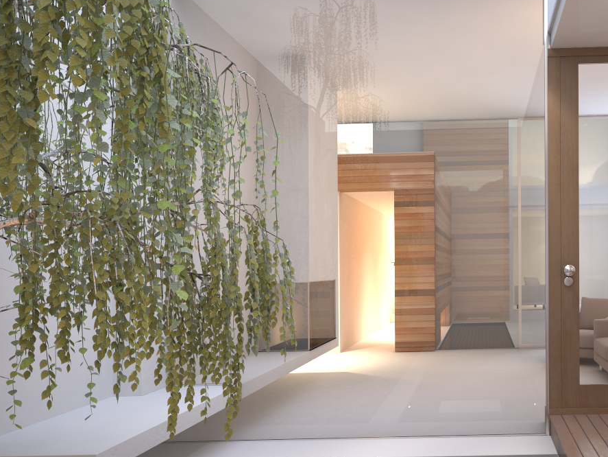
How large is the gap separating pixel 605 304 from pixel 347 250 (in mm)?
1792

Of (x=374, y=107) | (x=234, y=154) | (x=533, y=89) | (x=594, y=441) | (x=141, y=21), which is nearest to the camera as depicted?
(x=141, y=21)

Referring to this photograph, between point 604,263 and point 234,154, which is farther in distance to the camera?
point 234,154

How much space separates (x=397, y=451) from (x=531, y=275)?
1418 mm

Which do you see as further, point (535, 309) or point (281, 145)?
point (281, 145)

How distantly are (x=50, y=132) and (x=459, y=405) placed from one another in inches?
114

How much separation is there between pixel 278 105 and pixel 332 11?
2.38 feet

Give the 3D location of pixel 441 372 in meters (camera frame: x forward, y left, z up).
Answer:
(3.74, -0.90, -0.97)

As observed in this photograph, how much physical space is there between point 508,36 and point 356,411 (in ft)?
8.90

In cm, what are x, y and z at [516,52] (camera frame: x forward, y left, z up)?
(374, -136, 119)

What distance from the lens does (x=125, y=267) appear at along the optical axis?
1855 millimetres

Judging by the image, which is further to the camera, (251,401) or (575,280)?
(251,401)

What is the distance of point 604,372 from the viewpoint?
341cm

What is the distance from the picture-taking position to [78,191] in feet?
6.14

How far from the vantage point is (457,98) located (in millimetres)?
3837

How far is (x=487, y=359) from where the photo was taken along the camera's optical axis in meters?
3.66

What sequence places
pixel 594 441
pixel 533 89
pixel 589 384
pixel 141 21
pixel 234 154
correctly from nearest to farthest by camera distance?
1. pixel 141 21
2. pixel 594 441
3. pixel 589 384
4. pixel 533 89
5. pixel 234 154

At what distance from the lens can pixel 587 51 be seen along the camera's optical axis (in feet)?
11.8

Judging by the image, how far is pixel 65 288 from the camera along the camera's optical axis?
1637 millimetres

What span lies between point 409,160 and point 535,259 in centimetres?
109

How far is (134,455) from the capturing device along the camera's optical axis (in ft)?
9.89

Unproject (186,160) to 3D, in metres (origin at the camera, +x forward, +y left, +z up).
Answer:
(1.85, 0.33, 0.19)

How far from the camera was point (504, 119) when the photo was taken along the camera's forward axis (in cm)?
373
